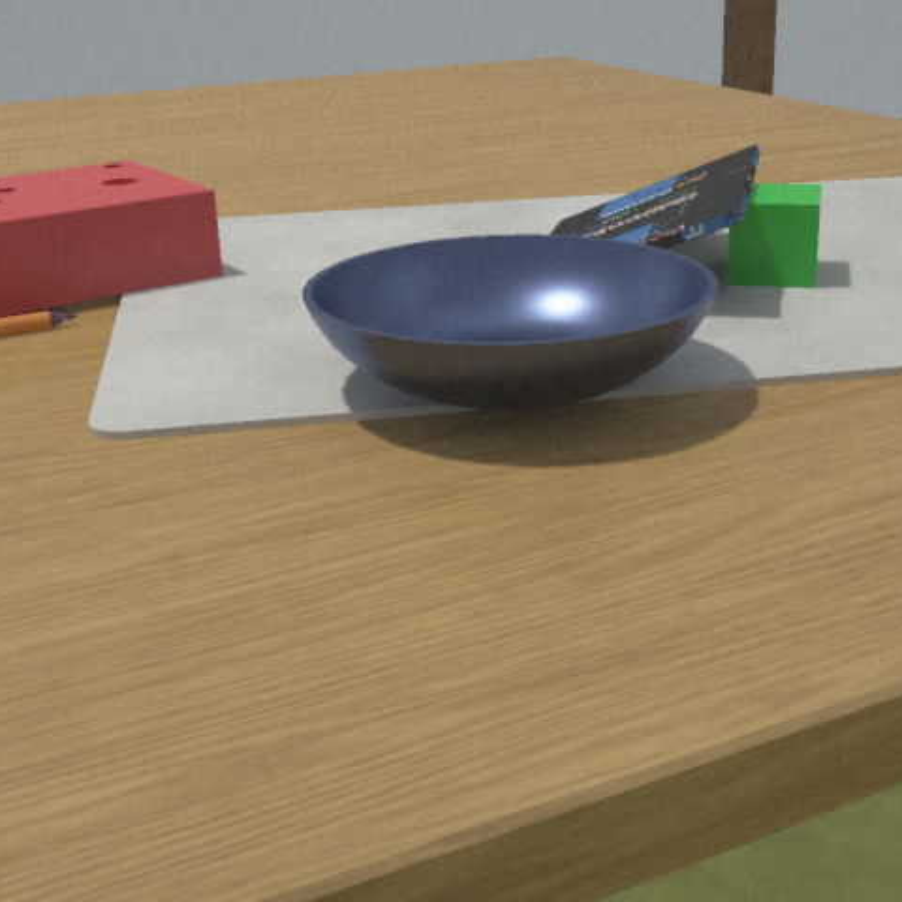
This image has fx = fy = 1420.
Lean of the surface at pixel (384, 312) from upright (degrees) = 44
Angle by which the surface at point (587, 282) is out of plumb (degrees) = 39
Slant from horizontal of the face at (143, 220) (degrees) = 90
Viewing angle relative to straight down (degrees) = 68
